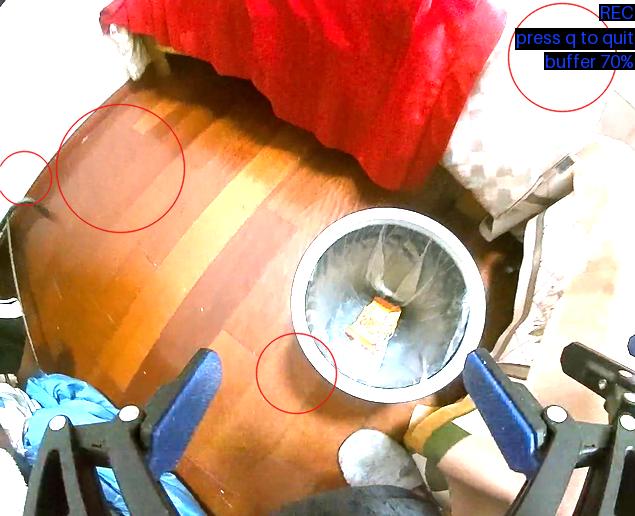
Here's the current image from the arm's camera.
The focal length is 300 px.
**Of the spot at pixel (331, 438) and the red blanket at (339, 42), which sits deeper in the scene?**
the spot at pixel (331, 438)

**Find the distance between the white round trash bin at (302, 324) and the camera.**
33.8 centimetres

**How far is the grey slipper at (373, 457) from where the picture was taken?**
44.4 centimetres

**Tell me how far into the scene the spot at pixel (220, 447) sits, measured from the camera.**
51.5 centimetres

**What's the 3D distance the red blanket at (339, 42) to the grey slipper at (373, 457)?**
75.0 centimetres

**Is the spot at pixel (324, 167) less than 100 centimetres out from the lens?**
yes

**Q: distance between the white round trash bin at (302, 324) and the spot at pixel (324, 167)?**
52.9 centimetres

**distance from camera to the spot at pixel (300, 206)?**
71.7 centimetres

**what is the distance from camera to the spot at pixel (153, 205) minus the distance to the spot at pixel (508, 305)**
14.7 centimetres

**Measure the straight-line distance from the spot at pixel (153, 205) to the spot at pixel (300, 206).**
42.9 centimetres

